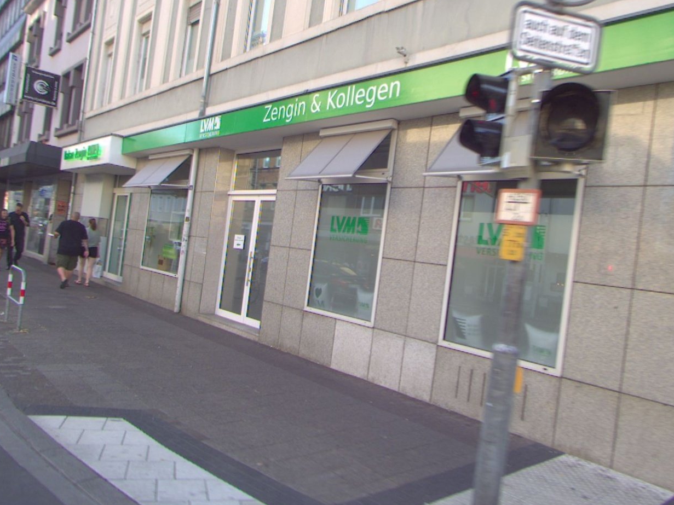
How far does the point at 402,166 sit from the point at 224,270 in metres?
5.04

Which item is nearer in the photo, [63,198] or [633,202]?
[633,202]

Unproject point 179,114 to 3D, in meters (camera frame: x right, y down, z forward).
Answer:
(-3.51, -2.96, 12.24)

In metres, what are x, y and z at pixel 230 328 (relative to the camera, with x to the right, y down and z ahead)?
(-1.86, 1.28, 9.53)

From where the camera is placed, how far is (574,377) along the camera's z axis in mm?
4875

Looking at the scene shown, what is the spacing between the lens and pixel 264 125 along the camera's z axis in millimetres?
8596

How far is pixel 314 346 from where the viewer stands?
771 centimetres

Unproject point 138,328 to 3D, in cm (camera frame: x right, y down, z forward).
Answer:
(-327, 121, 903)

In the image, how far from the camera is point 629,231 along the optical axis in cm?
465

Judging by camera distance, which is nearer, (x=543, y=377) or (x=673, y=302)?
(x=673, y=302)

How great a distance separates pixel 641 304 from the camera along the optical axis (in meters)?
4.50

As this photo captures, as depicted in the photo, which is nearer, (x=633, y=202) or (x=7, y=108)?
(x=633, y=202)

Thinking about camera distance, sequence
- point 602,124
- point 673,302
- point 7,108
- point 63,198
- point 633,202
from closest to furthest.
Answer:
point 602,124 < point 673,302 < point 633,202 < point 63,198 < point 7,108

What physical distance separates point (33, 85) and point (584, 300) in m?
21.1

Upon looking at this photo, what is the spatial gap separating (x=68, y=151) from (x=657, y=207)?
629 inches

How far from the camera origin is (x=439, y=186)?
631cm

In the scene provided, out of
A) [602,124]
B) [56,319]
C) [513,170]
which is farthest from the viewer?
[56,319]

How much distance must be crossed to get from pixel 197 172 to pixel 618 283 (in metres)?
8.51

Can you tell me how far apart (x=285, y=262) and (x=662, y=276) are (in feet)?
17.7

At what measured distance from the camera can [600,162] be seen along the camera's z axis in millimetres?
2789

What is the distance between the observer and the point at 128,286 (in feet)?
44.0

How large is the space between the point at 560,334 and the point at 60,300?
10134 millimetres

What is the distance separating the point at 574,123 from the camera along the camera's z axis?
2.90m
